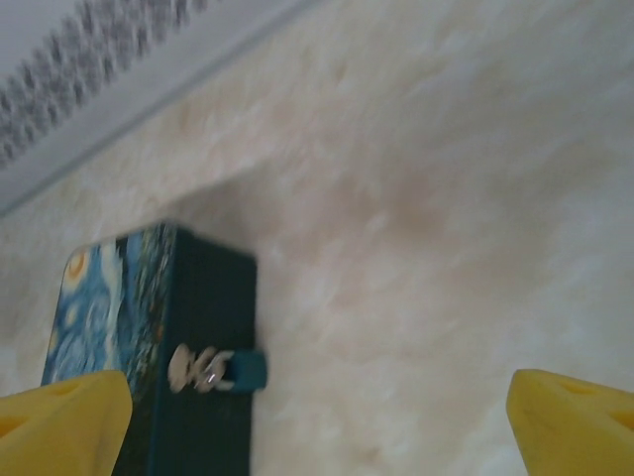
Relative to the tiny teal-blue padlock at column 248, row 369, is a leftward gripper move in the camera view a move away from or toward it?
toward
A card covers exactly one half of the image, right or left. Which half must it be if the part of the tin at column 109, row 297 is hidden?
left
